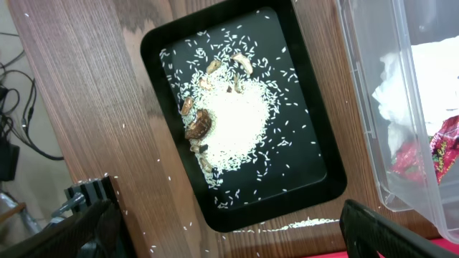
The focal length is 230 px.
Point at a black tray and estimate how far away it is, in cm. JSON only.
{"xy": [313, 181], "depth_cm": 32.6}
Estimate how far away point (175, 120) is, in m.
0.305
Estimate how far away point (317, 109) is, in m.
0.295
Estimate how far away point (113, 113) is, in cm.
32.7
